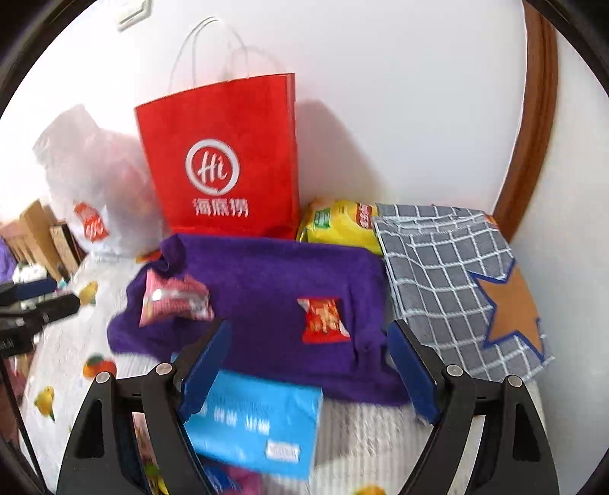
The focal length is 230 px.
distance from camera to the point at (347, 426) in metres? approximately 0.200 m
Which is farther away in this picture, the point at (272, 262) or the point at (260, 389)? the point at (272, 262)
Need depth of the point at (170, 273) from the camera. (Unit: metres) approximately 0.336 m
Is the point at (453, 246) less than 0.7 m from the camera? yep
Tell me: the point at (416, 287) or the point at (499, 235), which is nearer the camera? the point at (416, 287)
Q: distance between the point at (416, 287) and the point at (170, 273) in metres? approximately 0.366 m
